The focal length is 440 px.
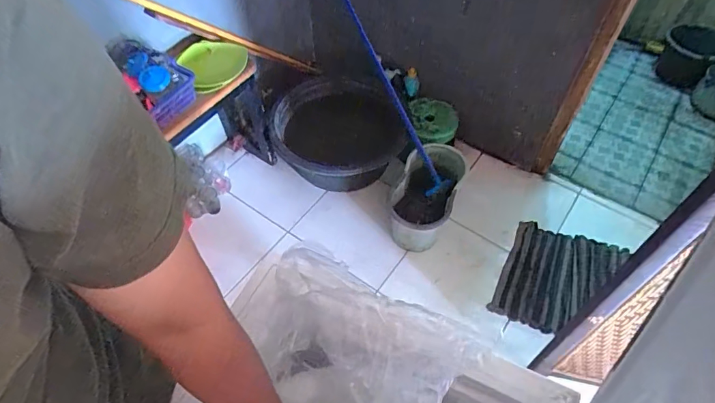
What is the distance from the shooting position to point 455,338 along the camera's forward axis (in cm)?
51.6

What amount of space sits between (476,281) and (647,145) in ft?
3.06

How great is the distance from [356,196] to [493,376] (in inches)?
45.95

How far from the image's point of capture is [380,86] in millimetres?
1684

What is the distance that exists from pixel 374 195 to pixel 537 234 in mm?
603

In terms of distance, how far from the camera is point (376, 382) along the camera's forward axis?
1.645 ft

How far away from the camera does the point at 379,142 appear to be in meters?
1.76

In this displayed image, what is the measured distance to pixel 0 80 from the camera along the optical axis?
191mm

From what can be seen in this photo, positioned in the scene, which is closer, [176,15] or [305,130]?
[176,15]

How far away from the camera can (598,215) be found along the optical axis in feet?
5.25

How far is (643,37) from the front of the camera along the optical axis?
214.3 centimetres

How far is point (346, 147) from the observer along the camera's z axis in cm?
186.5

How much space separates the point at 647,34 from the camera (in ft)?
6.93

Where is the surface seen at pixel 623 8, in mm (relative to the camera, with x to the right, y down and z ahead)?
(701, -508, 1169)

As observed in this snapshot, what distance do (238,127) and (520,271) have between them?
1216 millimetres

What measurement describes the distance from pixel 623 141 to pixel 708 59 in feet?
1.50

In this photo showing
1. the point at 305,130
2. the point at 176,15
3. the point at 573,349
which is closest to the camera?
the point at 573,349

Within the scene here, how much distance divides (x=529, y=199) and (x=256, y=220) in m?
1.03

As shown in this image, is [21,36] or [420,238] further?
[420,238]

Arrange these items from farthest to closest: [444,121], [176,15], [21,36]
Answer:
[444,121] > [176,15] > [21,36]

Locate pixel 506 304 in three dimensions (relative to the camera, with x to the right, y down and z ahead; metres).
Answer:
(0.486, 0.335, 1.445)

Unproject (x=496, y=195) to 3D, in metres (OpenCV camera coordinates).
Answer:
(0.528, -0.025, 1.685)

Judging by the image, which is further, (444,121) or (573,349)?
(444,121)
